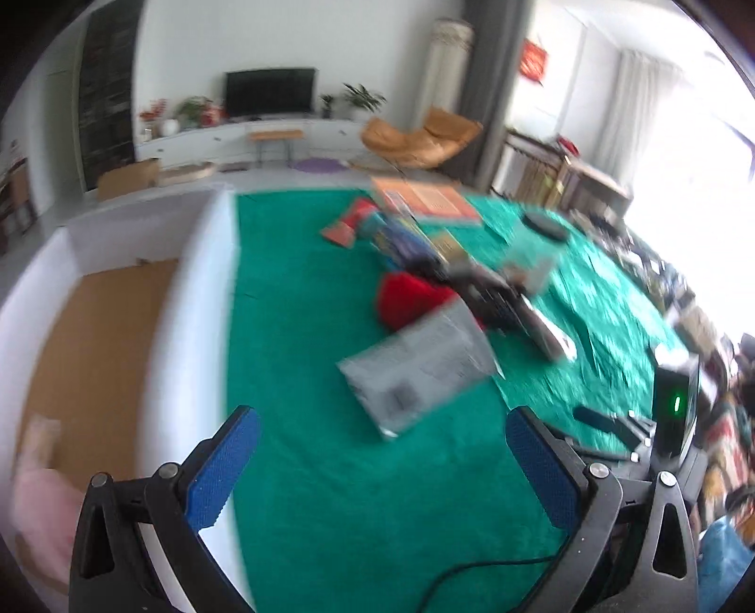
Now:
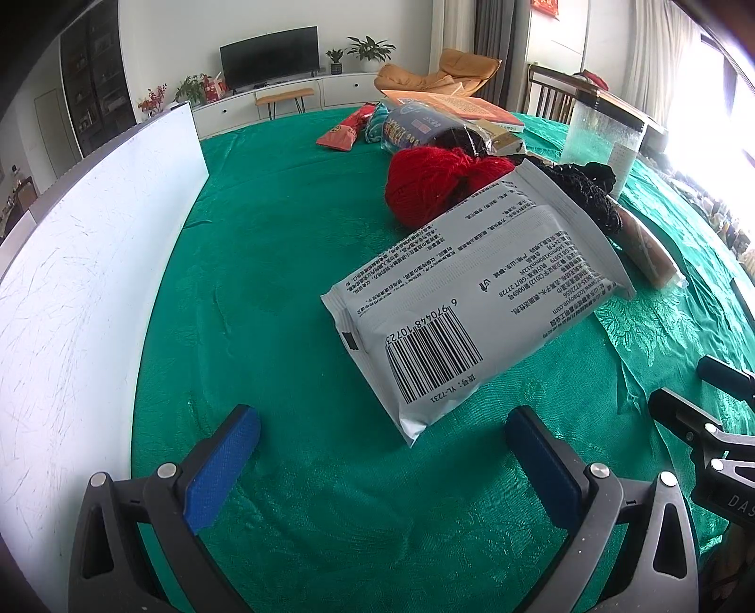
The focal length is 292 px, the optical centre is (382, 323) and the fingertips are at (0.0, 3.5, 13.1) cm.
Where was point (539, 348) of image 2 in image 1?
[454, 400]
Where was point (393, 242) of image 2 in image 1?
[380, 335]
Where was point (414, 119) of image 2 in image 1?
[397, 238]
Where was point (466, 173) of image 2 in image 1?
[426, 297]
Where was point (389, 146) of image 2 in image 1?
[377, 249]
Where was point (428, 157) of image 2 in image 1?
[403, 284]
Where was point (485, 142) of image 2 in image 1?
[443, 267]
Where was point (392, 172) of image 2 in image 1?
[380, 289]
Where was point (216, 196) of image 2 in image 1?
[251, 272]
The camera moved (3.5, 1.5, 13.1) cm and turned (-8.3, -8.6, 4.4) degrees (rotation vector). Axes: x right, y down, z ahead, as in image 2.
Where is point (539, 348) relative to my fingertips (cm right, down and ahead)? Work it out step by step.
Same point in image 1: (454, 400)
Lens distortion: too large to triangulate
Depth by eye ≈ 9.1 cm
Right of the camera ≈ 5.5 cm
Down from the camera ≈ 0.9 cm
Offset = (right, down, depth) - fingertips = (5.5, 0.9, 9.1) - (0.0, 3.5, 13.1) = (5.5, -2.6, -4.0) cm
Between the fingers? no
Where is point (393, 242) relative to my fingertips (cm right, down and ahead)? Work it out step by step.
Same point in image 1: (380, 335)
Lens distortion: small
With the camera's turn undone = (380, 335) rotated by (8.3, 8.6, -4.4) degrees = (424, 291)
Disparity in y = 291 - 242 = 49 px
Pixels from centre = 291 - 323 = -32 px
Depth = (focal length × move down - pixels from centre × move ahead) / disparity = (292 × 1.5 - (-32) × 13.1) / 49 = (438 - (-419.2)) / 49 = 857.2 / 49 = 17.5 cm
Right of the camera ≈ 0.7 cm
Down from the camera ≈ -5.0 cm
Offset = (right, down, depth) - fingertips = (0.7, -5.0, 17.5) - (0.0, 3.5, 13.1) = (0.7, -8.5, 4.4) cm
Between the fingers? no
